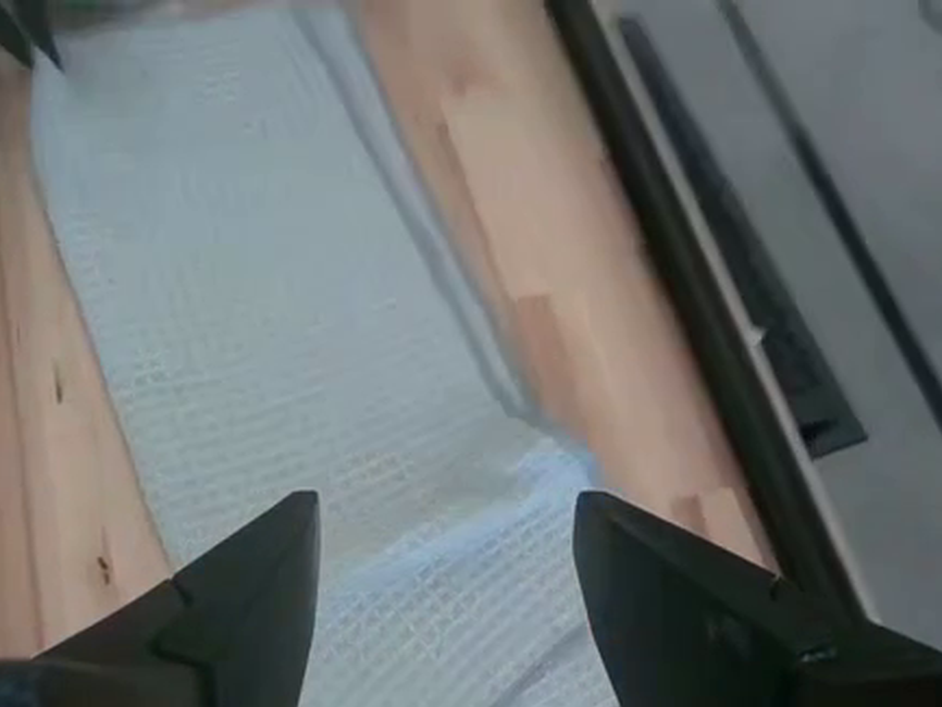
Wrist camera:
How far are the fingers' ends from the towel at [273, 286]?
239 mm
